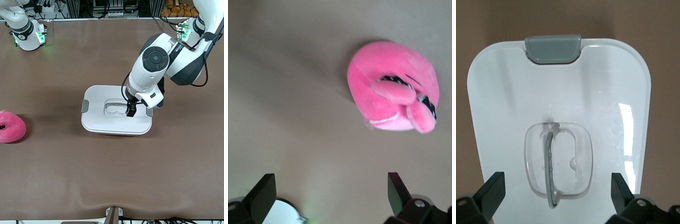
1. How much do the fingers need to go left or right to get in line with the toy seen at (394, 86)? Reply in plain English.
Compared with the fingertips, the toy seen at (394, 86) sits off to the side by 80mm to the right.
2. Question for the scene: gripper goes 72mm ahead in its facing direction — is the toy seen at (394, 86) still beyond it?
Yes.
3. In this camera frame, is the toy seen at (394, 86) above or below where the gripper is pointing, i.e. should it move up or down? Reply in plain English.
In my own camera frame, to point at the toy seen at (394, 86) I have to go up.
